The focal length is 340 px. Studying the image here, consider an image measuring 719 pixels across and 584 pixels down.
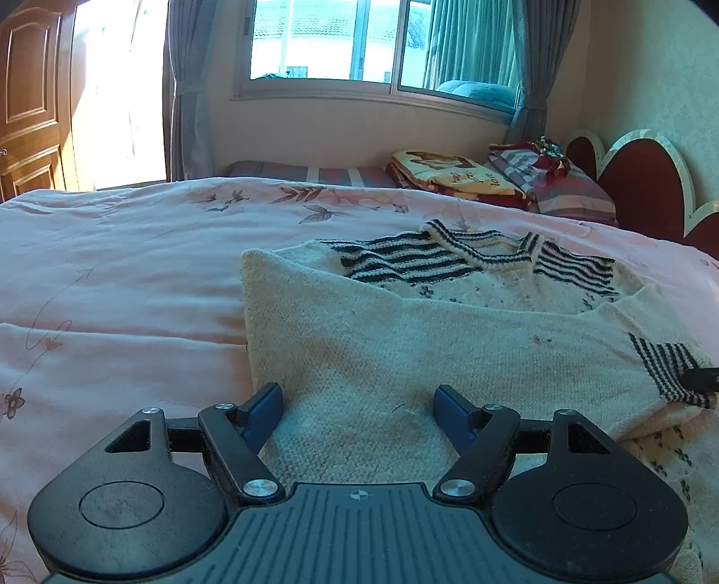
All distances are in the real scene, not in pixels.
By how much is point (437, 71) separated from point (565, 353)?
293.6 centimetres

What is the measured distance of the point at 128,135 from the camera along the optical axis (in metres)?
1.882

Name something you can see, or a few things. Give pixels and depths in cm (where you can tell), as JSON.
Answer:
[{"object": "small cream knit sweater", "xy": [404, 341], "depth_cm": 17.9}, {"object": "striped pillow", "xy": [566, 184], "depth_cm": 115.3}, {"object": "red headboard", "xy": [647, 188]}, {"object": "pink bedspread", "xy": [112, 279], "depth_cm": 21.8}, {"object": "window", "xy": [381, 45]}]

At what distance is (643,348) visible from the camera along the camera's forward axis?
0.186 meters

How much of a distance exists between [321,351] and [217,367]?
5.7cm

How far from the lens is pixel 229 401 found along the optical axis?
14.9 centimetres

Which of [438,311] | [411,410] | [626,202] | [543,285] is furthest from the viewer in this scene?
[626,202]

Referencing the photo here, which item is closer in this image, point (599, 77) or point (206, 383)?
point (206, 383)

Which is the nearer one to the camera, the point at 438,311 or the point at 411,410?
the point at 411,410

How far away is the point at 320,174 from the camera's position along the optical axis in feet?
5.030

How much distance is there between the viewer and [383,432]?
13.1 cm

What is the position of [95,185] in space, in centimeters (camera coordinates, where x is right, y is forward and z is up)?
(-194.3, 178.3, 92.1)

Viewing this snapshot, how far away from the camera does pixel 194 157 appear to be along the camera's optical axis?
1.453 m

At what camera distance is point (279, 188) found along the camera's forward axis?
377 mm

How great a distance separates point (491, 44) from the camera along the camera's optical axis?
204.9 cm

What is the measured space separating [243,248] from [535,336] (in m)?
0.234

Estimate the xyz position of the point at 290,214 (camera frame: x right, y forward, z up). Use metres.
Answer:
(-0.071, 0.336, 0.099)

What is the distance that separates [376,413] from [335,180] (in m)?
1.466
